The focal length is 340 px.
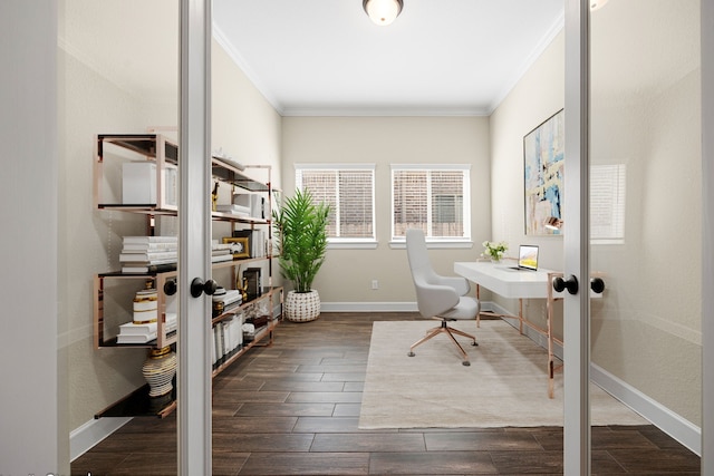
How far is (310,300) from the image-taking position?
4.39 metres

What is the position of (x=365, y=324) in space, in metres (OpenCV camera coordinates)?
(0.10, 1.08, 4.16)

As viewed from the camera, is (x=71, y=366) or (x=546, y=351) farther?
(x=546, y=351)

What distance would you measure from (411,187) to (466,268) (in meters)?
1.83

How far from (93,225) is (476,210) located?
15.6 feet

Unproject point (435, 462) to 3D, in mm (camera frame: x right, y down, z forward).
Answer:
(373, 1064, 1596)

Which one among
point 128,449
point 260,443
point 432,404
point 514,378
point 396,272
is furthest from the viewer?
point 396,272

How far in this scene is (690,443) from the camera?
2.63 feet

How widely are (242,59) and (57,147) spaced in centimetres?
340

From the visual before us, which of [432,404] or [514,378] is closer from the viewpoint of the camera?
[432,404]

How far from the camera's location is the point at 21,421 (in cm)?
56

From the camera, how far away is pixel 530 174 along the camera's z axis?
139 inches

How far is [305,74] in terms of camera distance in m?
3.91

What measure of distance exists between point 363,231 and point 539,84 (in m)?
2.79

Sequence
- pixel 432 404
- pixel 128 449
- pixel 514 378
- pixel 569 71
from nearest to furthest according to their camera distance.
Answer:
1. pixel 128 449
2. pixel 569 71
3. pixel 432 404
4. pixel 514 378

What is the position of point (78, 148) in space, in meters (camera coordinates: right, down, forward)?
(-0.61, -0.20, 0.74)

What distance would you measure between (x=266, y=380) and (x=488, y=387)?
1.63 metres

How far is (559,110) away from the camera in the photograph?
2936mm

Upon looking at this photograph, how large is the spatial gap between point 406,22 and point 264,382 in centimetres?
320

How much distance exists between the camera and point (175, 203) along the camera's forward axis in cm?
106

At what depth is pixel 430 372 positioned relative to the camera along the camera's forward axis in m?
2.65

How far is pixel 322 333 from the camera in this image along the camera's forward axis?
3.81 m

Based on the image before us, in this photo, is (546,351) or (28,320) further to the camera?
(546,351)
